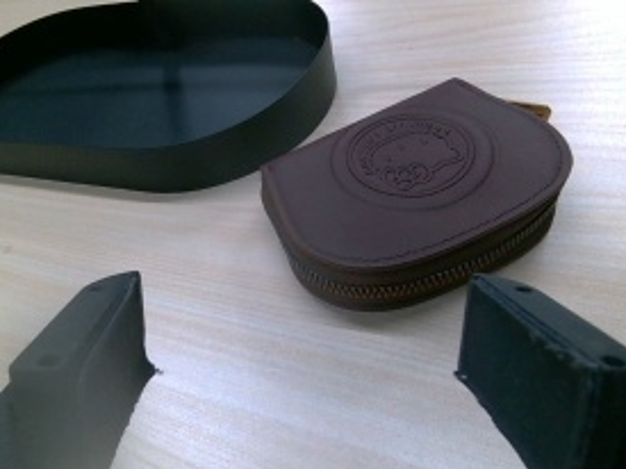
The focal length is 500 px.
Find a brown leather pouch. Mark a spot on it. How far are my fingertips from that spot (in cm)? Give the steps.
Where the fingertips would meet: pixel (297, 301), depth ≈ 11.2 cm
Brown leather pouch: pixel (408, 201), depth ≈ 17.6 cm
Forward = object depth - fingertip depth = 17.6 - 11.2 = 6.4 cm
Right of the fingertips ≈ 4.5 cm
Down from the fingertips ≈ -3.2 cm
Total distance = sqrt(forward^2 + right^2 + down^2) = sqrt(6.4^2 + 4.5^2 + (-3.2)^2) = 8.5 cm
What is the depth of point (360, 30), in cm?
31.0
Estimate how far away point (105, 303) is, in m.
0.085
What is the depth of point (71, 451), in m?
0.070
